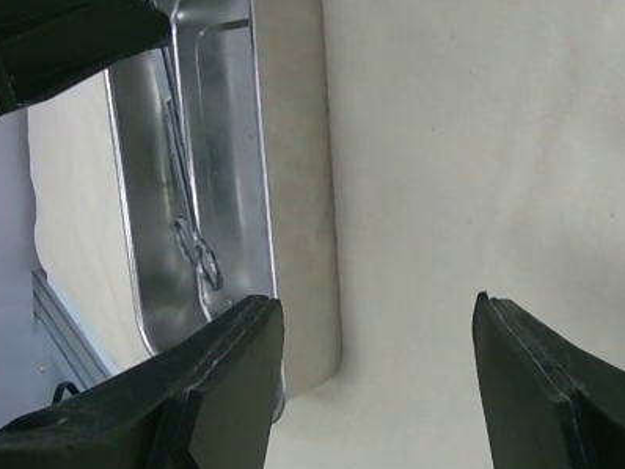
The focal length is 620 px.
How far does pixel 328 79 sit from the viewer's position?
0.953 ft

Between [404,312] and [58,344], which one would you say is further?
[58,344]

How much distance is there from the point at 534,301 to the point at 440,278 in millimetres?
46

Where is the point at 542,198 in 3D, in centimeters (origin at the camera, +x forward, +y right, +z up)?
(21.5, 8.3, 1.3)

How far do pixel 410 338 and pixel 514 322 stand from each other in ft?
0.556

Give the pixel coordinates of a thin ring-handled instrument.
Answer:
(198, 248)

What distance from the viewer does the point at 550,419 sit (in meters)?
0.083

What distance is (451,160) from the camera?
244 millimetres

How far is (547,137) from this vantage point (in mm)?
209

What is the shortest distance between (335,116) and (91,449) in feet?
0.813

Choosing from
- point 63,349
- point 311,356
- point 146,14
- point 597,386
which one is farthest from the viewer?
point 63,349

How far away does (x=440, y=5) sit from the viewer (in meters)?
0.233

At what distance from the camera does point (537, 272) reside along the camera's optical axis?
0.223 meters

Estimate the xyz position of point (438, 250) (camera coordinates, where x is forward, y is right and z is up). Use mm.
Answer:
(258, 54, -7)

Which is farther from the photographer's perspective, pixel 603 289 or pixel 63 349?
pixel 63 349

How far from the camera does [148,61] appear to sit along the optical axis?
40.0 cm

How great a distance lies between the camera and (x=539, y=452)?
0.090 meters

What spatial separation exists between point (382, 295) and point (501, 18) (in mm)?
136
